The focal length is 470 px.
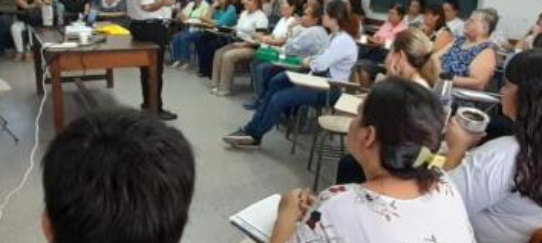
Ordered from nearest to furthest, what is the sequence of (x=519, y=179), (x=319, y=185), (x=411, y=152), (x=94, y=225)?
(x=94, y=225) → (x=411, y=152) → (x=519, y=179) → (x=319, y=185)

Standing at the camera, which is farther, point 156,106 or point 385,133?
point 156,106

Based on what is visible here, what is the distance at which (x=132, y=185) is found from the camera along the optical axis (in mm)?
683

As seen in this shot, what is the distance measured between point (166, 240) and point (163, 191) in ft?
0.25

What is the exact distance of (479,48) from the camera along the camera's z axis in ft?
11.8

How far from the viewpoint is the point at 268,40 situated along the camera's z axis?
17.2ft

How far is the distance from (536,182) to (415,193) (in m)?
0.54

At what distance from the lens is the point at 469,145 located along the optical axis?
6.04 feet

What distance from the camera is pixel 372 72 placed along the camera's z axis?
3.77 m

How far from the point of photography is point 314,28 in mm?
4383

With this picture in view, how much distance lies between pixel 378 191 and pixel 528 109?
69 cm

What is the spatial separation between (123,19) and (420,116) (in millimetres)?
6176

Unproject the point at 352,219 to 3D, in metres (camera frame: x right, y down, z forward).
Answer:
(0.16, 0.19, 0.95)

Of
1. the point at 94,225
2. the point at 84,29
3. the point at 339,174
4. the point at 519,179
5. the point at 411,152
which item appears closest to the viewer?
the point at 94,225

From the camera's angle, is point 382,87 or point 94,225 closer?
point 94,225

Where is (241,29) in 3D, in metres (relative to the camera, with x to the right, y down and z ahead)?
(-0.39, -1.19, 5.96)

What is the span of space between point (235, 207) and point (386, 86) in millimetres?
1780

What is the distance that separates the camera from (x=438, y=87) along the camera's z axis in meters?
2.55

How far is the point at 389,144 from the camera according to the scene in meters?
1.09

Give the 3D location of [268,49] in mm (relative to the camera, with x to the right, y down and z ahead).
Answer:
(-29, -749, 4801)

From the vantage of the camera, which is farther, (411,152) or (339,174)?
(339,174)

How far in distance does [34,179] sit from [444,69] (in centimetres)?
310

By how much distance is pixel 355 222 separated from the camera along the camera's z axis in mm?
949
